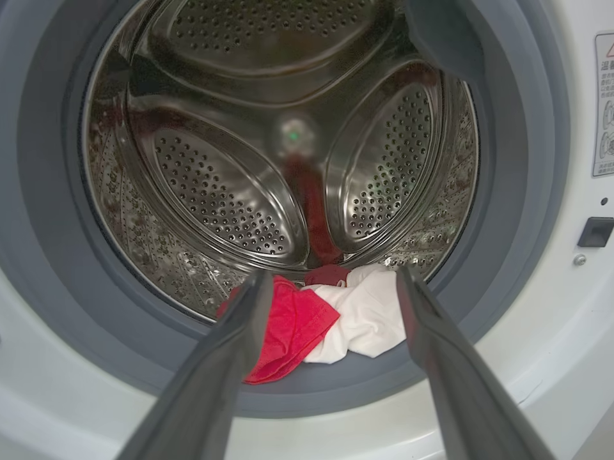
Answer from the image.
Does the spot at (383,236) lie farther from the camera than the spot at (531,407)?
Yes.

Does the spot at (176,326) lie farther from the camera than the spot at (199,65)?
No.

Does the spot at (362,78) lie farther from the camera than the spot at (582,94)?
Yes.

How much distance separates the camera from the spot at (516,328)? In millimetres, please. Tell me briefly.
Close to 218 mm.

